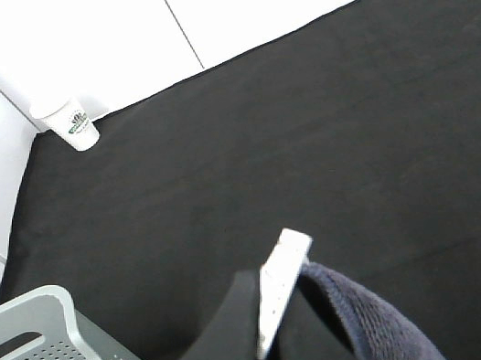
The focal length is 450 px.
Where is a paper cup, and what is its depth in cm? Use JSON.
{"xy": [66, 118], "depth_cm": 87.3}
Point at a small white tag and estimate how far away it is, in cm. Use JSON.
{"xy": [279, 272], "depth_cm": 10.3}
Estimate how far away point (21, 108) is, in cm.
98.2
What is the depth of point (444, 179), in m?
0.563
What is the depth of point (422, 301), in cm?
47.7
